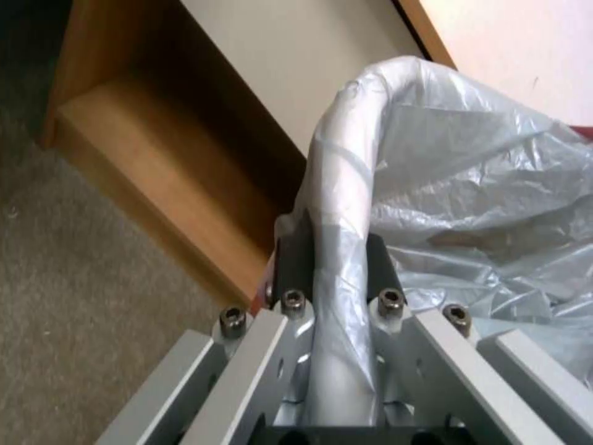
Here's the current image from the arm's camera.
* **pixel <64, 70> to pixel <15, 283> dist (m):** 0.20
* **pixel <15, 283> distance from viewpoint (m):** 0.34
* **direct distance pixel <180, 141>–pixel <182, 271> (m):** 0.16
